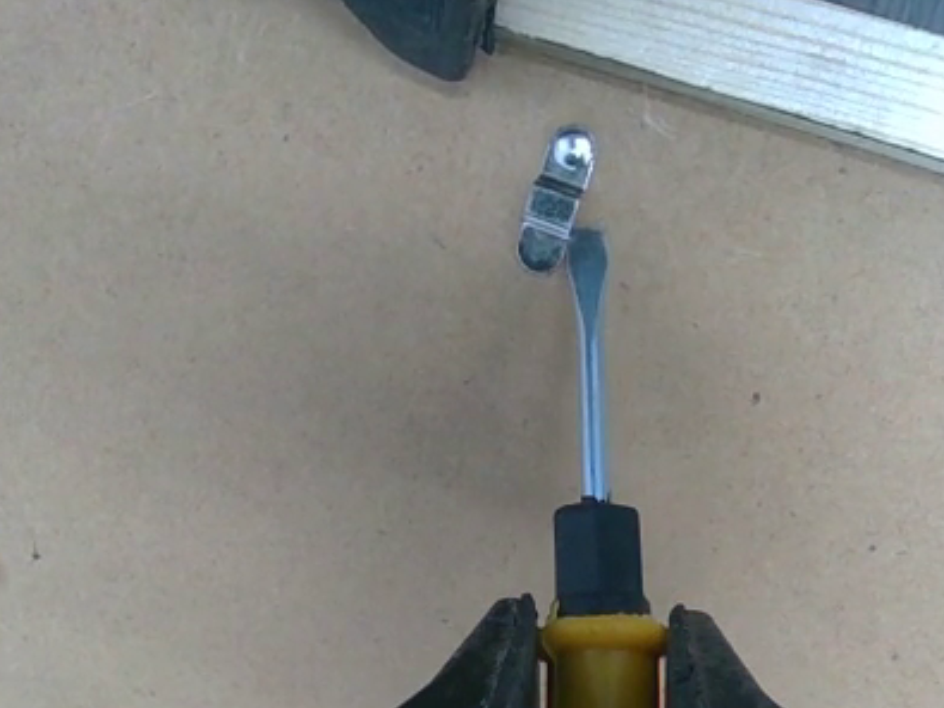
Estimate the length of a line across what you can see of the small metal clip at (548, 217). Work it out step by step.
True span ≈ 2.3 cm
Edge pixels: (532, 268), (579, 127)
Span in the image = √((579 − 532)² + (268 − 127)²) = 149 px
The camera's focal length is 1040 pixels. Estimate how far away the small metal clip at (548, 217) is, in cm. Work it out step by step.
Depth = focal length × true span ÷ span in the image = 1040 × 2.3 ÷ 149 = 16.1 cm
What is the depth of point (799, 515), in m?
0.173
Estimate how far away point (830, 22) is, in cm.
14.0
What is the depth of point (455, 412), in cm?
17.7
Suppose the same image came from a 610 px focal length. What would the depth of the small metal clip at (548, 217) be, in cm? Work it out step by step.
Depth = focal length × true span ÷ span in the image = 610 × 2.3 ÷ 149 = 9.4 cm
